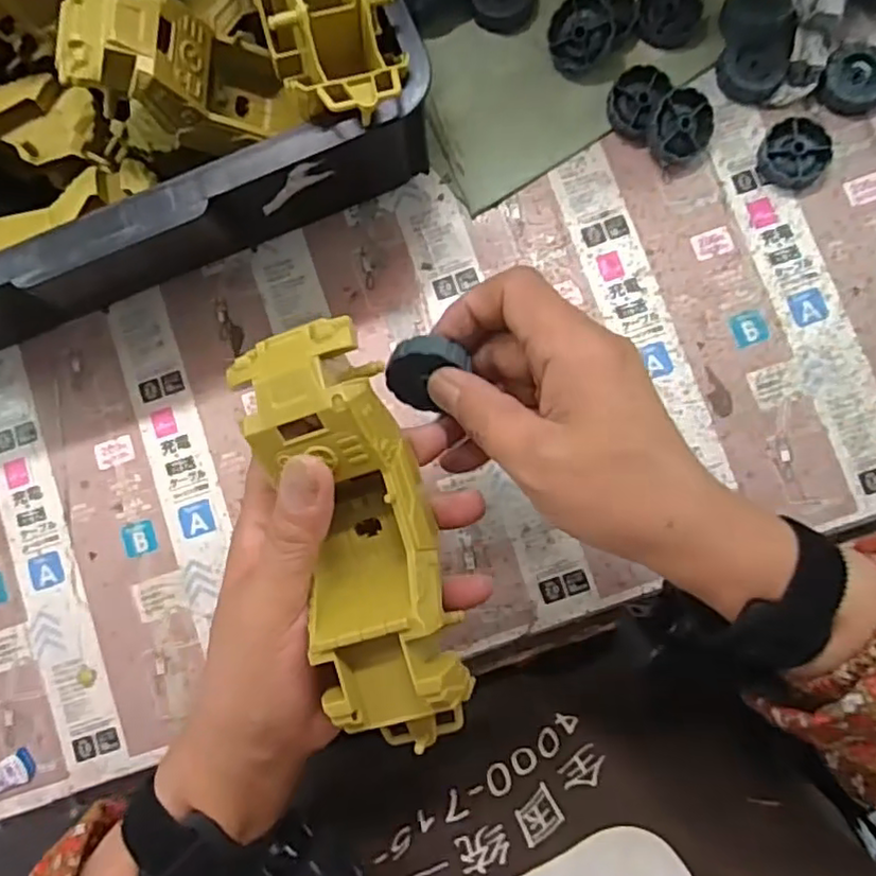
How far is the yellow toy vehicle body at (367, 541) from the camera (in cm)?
26.7
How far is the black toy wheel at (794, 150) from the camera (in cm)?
39.4
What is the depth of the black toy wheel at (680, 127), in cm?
39.5
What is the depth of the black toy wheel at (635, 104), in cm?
40.1
